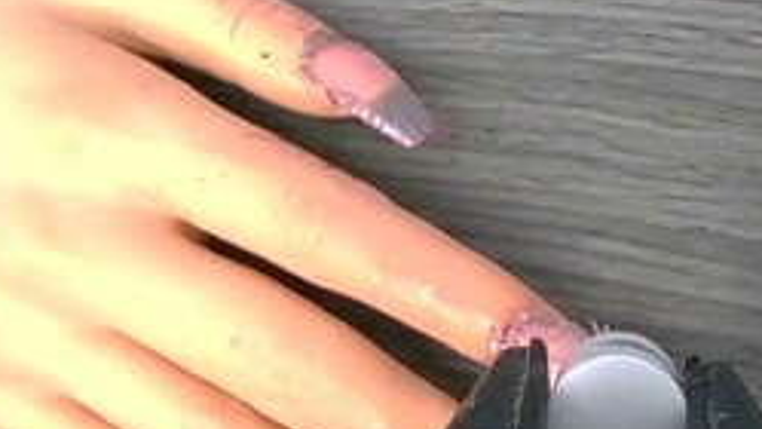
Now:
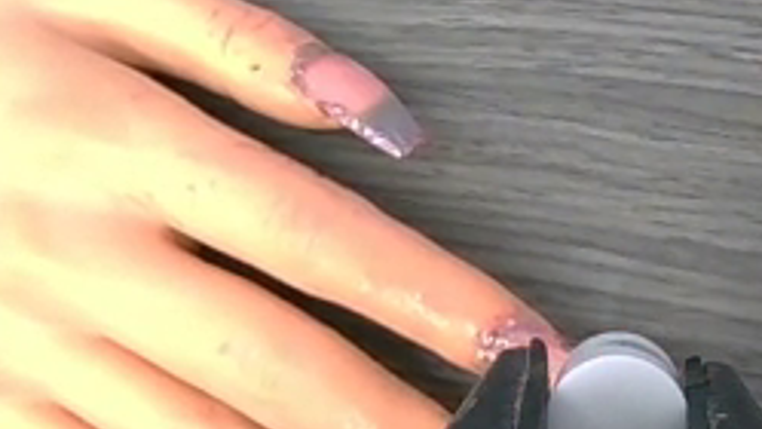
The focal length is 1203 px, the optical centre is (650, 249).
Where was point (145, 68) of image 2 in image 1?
[153, 57]
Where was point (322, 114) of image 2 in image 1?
[332, 103]
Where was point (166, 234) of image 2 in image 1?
[176, 226]
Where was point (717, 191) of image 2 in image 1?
[734, 180]
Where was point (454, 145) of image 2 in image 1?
[466, 133]
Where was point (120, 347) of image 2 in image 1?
[131, 340]
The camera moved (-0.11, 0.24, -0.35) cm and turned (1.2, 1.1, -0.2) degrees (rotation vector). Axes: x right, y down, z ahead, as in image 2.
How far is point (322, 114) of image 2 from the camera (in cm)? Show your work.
Match in image 1: (332, 103)
Lens distortion: small
With the camera's turn undone = (332, 103) rotated by (-1.2, -1.1, 0.2) degrees = (308, 127)
Shift in x = 308 - 322 = -14 px
Pixels from centre = 308 - 650 = -342 px
Depth = (focal length * move right - pixels from centre * move ahead) / shift = (1203 * (-0.11) - (-342) * (-0.35)) / (-14) = (-132.33 - 119.7) / (-14) = -252.03 / (-14) = 18.0 cm
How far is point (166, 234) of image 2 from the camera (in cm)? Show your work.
Match in image 1: (176, 226)
Lens distortion: small
With the camera's turn undone = (176, 226) rotated by (-1.2, -1.1, 0.2) degrees = (149, 249)
Shift in x = 149 - 166 = -17 px
Pixels from centre = 149 - 650 = -501 px
Depth = (focal length * move right - pixels from centre * move ahead) / shift = (1203 * (-0.11) - (-501) * (-0.35)) / (-17) = (-132.33 - 175.35) / (-17) = -307.68 / (-17) = 18.1 cm
